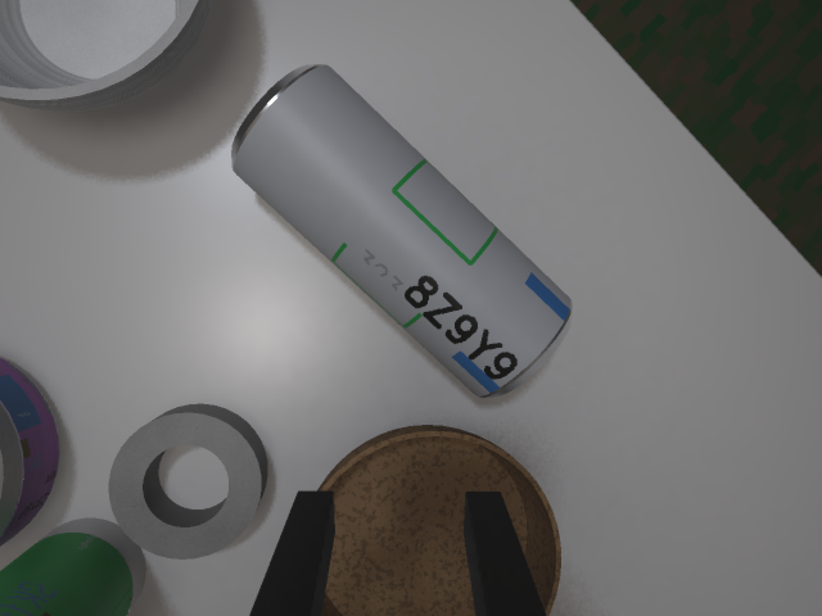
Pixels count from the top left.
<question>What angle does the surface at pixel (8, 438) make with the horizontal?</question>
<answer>45°.</answer>
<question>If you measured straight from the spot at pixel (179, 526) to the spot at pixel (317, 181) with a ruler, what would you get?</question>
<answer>14.2 centimetres.</answer>
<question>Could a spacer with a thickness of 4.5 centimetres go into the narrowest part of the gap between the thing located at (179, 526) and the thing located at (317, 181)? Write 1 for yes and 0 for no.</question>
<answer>1</answer>
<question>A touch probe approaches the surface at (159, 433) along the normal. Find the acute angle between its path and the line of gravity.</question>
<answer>0°.</answer>
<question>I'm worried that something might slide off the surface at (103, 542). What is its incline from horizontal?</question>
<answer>89°.</answer>
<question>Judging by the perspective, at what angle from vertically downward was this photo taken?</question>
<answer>7°.</answer>
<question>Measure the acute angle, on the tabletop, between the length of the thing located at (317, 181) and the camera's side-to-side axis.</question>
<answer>43°.</answer>
